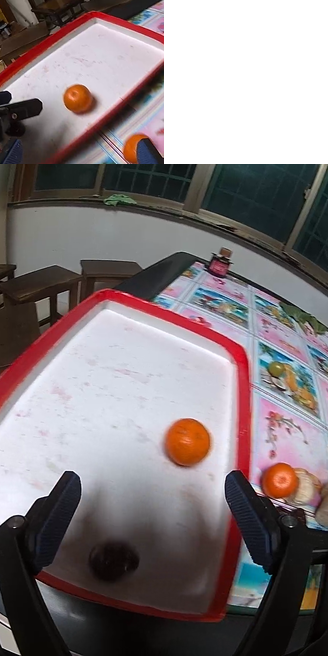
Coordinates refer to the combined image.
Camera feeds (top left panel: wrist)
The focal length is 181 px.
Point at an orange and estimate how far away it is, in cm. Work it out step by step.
Position in the image: (78, 98)
Opposite edges: (66, 108), (90, 91)
Apparent size = sqrt((90 - 66)^2 + (108 - 91)^2) = 29 px
Actual size ≈ 3.7 cm
Depth = focal length * actual size / apparent size = 181 * 3.7 / 29 = 23.1 cm
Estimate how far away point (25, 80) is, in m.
0.32
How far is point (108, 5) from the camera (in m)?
1.10
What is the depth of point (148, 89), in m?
0.25
